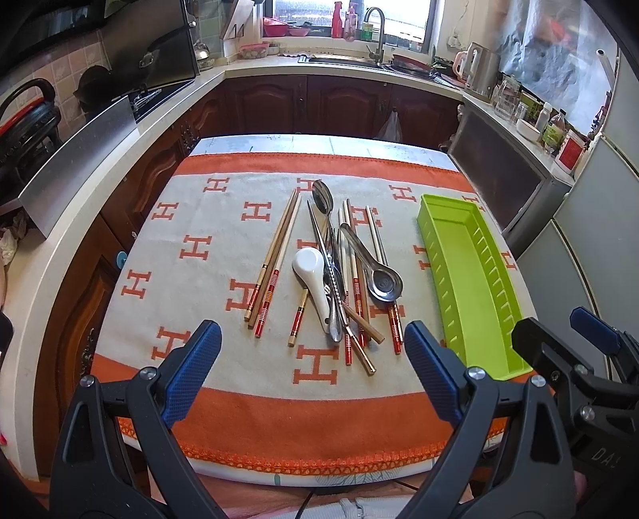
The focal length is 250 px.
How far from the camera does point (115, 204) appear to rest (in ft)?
1.158

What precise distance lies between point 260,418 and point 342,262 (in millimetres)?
220

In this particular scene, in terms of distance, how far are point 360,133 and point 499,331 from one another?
1.014 m

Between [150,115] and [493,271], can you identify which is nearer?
[493,271]

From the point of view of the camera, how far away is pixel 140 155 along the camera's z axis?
1.282 feet

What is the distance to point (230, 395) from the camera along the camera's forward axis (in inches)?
8.49

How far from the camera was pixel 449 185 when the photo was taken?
47.1 centimetres

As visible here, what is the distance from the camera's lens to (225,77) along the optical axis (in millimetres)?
789

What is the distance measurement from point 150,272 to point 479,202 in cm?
63.4

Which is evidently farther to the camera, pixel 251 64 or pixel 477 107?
pixel 251 64

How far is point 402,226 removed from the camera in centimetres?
38.1

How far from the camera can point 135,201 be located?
16.67 inches

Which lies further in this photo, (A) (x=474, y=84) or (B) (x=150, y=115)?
(A) (x=474, y=84)

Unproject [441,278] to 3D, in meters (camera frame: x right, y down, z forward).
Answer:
(0.170, 0.037, 0.295)

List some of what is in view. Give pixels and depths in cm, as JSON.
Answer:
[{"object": "empty green plastic tray", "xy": [471, 279], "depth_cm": 32.0}, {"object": "long steel spoon", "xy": [324, 199], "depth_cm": 37.9}, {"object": "white ceramic spoon", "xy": [315, 279], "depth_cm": 29.4}, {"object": "steel ladle spoon", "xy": [383, 281], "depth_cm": 30.0}]

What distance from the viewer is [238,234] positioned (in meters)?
0.351

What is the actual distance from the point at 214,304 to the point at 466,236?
0.415 metres

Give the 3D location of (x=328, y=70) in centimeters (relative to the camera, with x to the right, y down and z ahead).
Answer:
(6.3, -73.1, 79.7)
